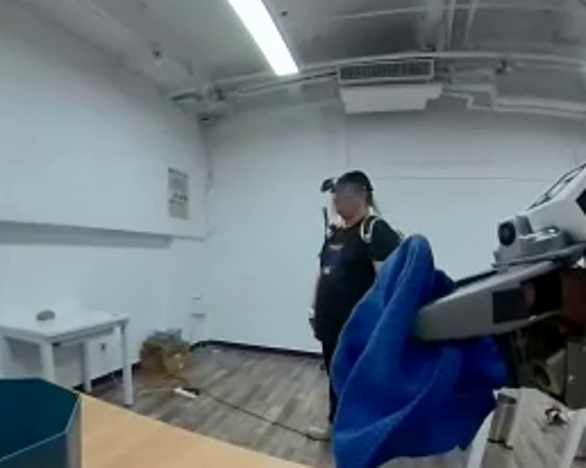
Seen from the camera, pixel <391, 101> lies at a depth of 3.82 m.
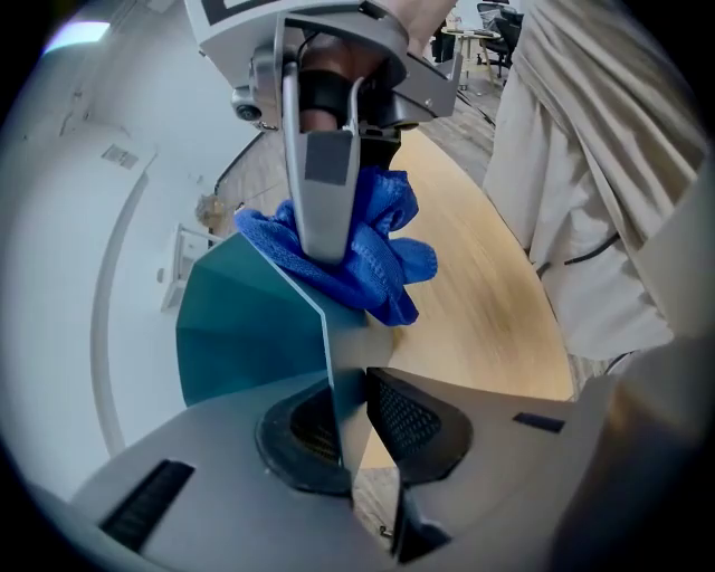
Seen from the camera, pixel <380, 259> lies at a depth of 0.10 m.
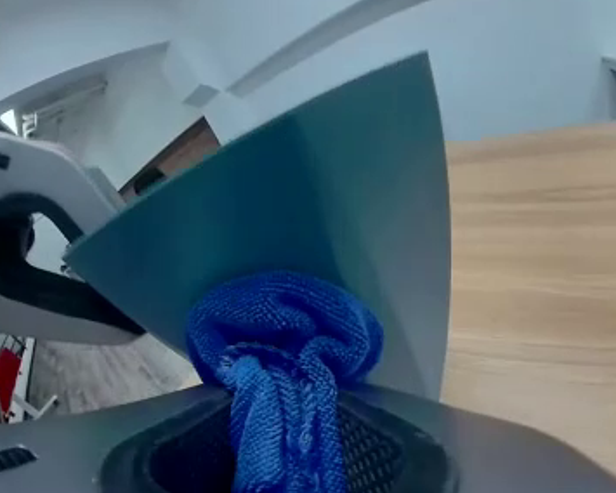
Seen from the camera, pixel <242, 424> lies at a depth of 0.07 m.
